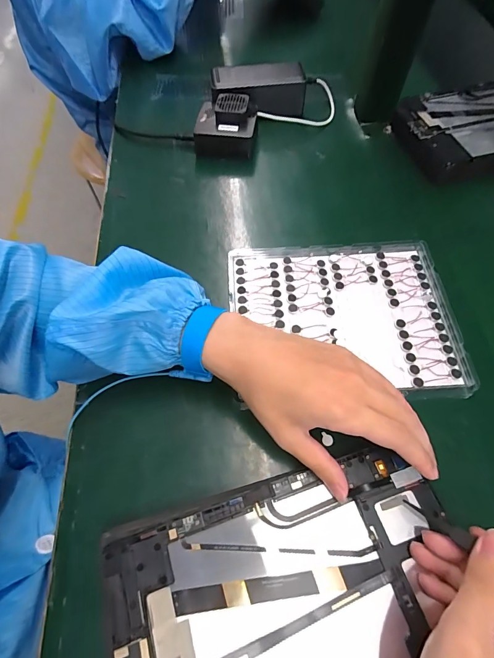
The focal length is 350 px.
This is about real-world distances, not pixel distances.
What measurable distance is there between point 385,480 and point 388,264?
0.710 feet

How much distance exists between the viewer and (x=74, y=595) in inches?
9.44

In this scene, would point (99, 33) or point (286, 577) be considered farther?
point (99, 33)

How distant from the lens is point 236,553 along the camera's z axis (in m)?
0.24

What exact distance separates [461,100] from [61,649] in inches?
28.91

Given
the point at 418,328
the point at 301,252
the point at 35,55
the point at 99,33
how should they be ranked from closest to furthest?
the point at 418,328 < the point at 301,252 < the point at 99,33 < the point at 35,55

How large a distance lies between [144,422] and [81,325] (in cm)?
10.9

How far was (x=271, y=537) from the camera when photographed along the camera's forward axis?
24.5 centimetres

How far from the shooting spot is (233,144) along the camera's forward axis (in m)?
0.45

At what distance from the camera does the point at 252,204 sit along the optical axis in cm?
42.2

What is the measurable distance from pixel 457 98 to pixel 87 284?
56.3 centimetres

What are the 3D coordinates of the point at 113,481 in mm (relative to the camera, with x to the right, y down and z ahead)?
(-106, 121, 276)

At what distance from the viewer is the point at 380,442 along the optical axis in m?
0.23

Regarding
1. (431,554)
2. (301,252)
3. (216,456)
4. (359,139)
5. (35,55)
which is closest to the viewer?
(431,554)

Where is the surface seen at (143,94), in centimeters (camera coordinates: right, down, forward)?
(-16.1, -36.5, 53.9)

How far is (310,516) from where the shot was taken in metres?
0.25

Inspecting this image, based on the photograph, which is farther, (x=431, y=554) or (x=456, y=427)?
(x=456, y=427)

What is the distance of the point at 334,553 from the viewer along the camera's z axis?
24.1 centimetres

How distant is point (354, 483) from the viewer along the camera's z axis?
26.0 centimetres

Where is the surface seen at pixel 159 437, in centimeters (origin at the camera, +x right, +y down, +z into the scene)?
(-7.5, 9.3, 29.6)

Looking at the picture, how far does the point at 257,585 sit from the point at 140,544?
85mm

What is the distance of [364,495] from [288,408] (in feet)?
0.30

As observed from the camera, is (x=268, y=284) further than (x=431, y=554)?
Yes
